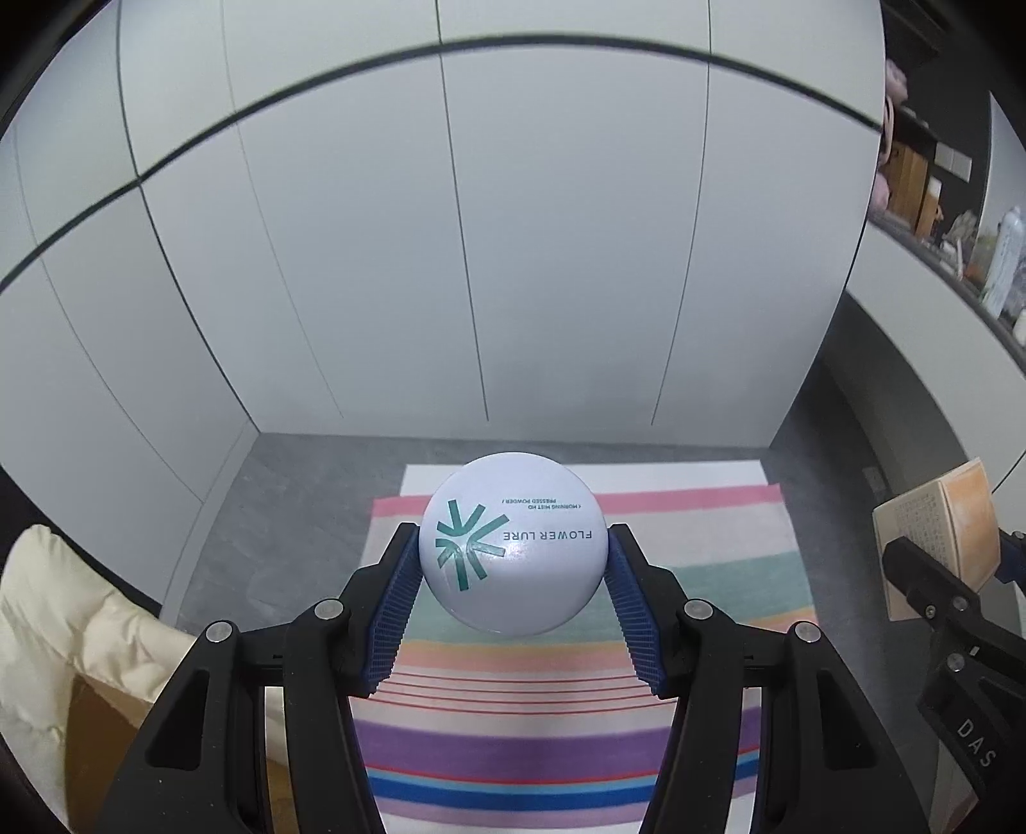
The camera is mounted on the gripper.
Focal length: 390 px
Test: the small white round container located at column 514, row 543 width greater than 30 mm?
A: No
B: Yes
B
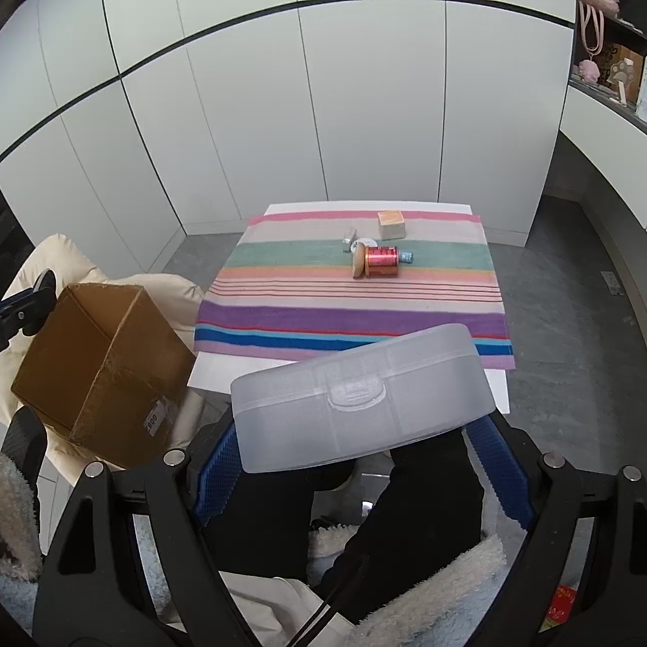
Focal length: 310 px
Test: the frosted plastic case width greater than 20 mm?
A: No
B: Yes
B
